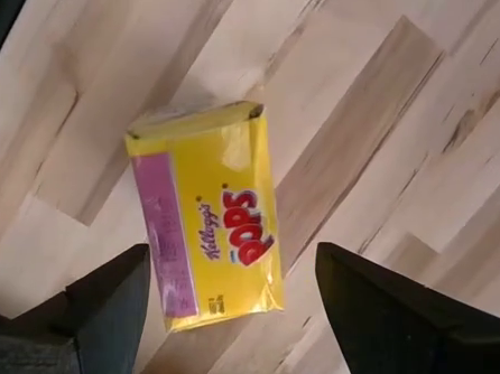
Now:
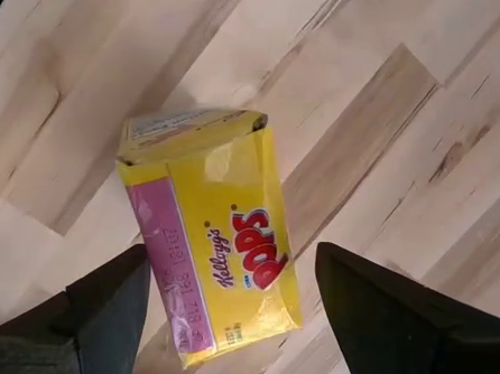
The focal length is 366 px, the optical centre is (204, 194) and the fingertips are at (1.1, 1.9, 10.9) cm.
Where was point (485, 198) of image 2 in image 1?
out of view
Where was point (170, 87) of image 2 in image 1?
[180, 77]
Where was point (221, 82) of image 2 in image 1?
[228, 67]
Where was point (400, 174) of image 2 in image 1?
[412, 146]
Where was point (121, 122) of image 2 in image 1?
[136, 115]
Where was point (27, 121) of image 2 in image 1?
[49, 120]
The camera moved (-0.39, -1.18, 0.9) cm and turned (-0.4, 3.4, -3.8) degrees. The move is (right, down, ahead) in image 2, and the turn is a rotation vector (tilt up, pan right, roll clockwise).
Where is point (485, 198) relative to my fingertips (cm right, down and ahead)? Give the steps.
In image 1: out of view, so can't triangulate
Depth by eye ≈ 25.3 cm
Right of the camera ≈ 19.7 cm
Down from the camera ≈ 0.3 cm
From the fingertips = (right, down, depth) - fingertips = (19.7, 0.3, 25.3) - (1.1, 1.9, 10.9) = (18.6, -1.6, 14.4) cm
Would the fingertips close on that exact spot? no
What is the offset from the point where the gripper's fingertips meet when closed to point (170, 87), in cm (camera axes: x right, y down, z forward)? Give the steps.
In image 1: (180, 77)
Lens distortion: small, but the parallax is too slight for a reliable depth
Depth by eye ≈ 20.8 cm
Right of the camera = (x - centre x) * depth / focal length = (170 - 204) * 20.8 / 366 = -1.9 cm
Down from the camera = (y - centre y) * depth / focal length = (87 - 194) * 20.8 / 366 = -6.1 cm
From the fingertips = (right, down, depth) - fingertips = (-1.9, -6.1, 20.8) - (1.1, 1.9, 10.9) = (-3.0, -8.0, 9.9) cm
Would the fingertips close on that exact spot? no
